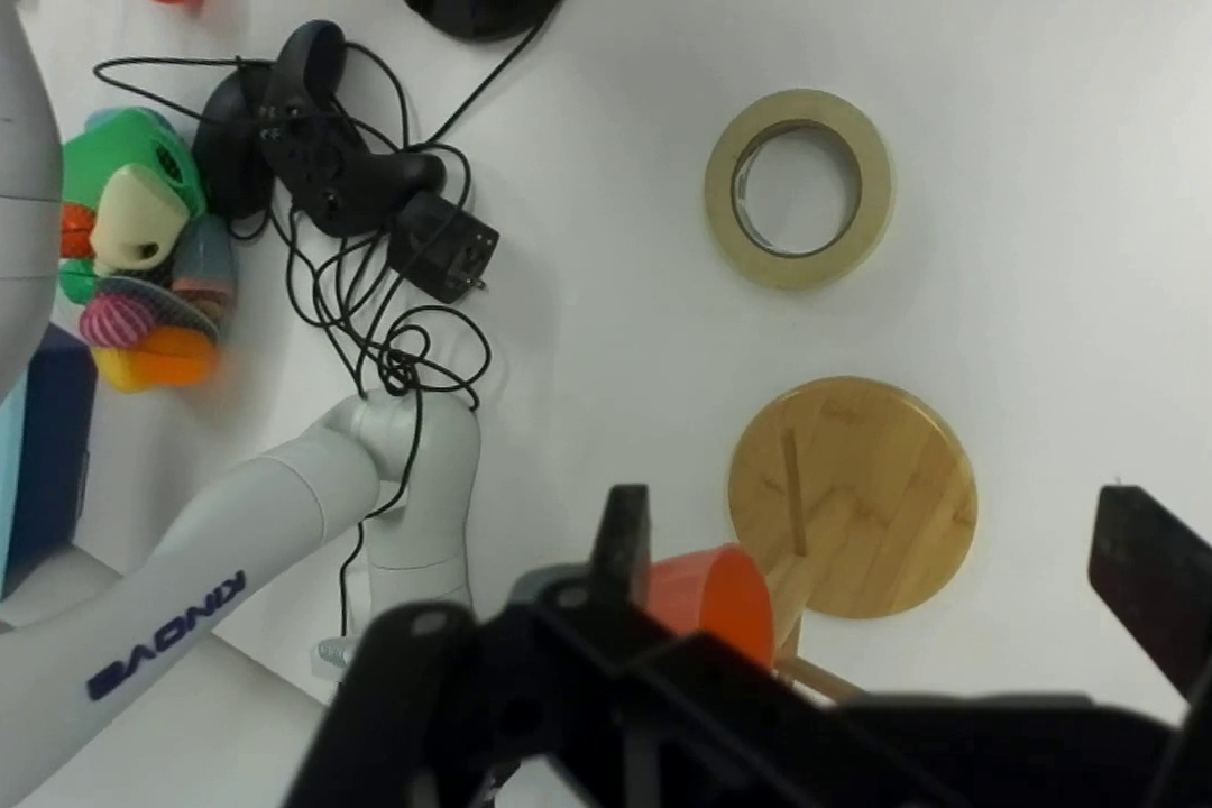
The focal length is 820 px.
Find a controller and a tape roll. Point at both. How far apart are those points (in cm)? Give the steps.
Controller: at (352, 186), depth ≈ 56.5 cm
Tape roll: at (791, 110), depth ≈ 48.3 cm
Gap across the image ≈ 29.3 cm
Depth gap = 56.5 - 48.3 = 8.2 cm
Distance = √(gap across the image² + depth gap²) = √(29.3² + 8.2²) = 30.4 cm
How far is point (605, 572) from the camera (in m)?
0.123
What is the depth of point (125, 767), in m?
0.654
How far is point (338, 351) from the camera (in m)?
0.627
